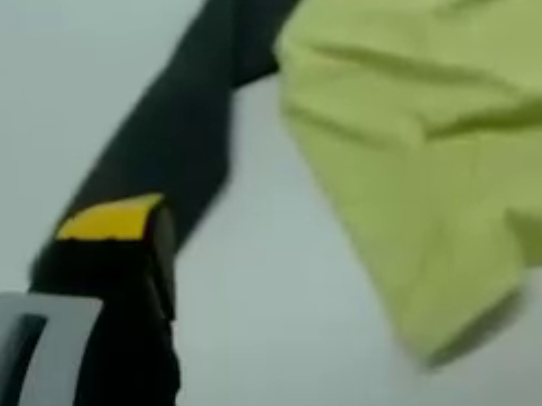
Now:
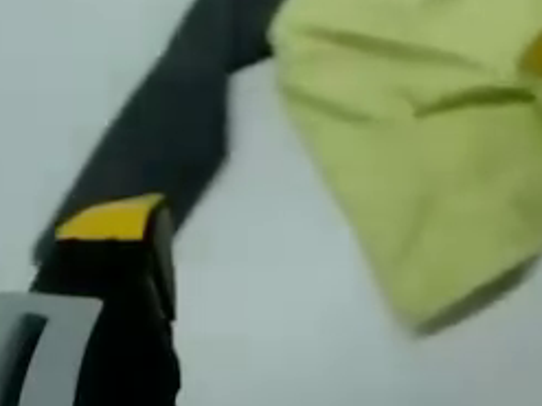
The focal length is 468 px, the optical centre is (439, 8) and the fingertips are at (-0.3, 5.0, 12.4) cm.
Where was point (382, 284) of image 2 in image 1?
[389, 308]
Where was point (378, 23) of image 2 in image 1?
[390, 36]
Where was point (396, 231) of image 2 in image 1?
[403, 258]
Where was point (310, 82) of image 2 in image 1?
[317, 99]
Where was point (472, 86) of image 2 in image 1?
[486, 105]
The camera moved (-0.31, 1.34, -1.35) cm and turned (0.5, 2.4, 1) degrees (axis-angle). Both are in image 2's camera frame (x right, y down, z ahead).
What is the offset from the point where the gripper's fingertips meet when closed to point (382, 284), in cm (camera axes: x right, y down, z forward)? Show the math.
Match in image 1: (389, 308)
Lens distortion: too large to triangulate
Depth by eye ≈ 20.7 cm
Right of the camera ≈ -2.9 cm
Down from the camera ≈ 14.1 cm
Offset = (right, down, depth) − fingertips = (-2.9, 14.1, 20.7) − (-0.3, 5.0, 12.4) = (-2.6, 9.1, 8.3) cm
Between the fingers? no
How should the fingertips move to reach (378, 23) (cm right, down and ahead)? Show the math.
Match in image 1: (390, 36)
Lens distortion: small
Corrected for the turn = (390, 36) rotated by (-0.5, -2.4, -1) degrees = (371, 41)
Shift in y = 41 − 23 = 18 px
Pixels from centre = 41 − 8 = 33 px
Depth = (focal length × move down − pixels from centre × move ahead) ÷ shift = (468 × 1.34 − 33 × (-1.35)) ÷ 18 = (627.12 − (-44.55)) ÷ 18 = 671.67 ÷ 18 = 37.3 cm
Right of the camera = (x − centre x) × depth ÷ focal length = (378 − 439) × 37.3 ÷ 468 = -4.9 cm
Down from the camera = (y − centre y) × depth ÷ focal length = (23 − 8) × 37.3 ÷ 468 = 1.2 cm
Offset = (right, down, depth) − fingertips = (-4.9, 1.2, 37.3) − (-0.3, 5.0, 12.4) = (-4.6, -3.8, 24.9) cm
Between the fingers? no
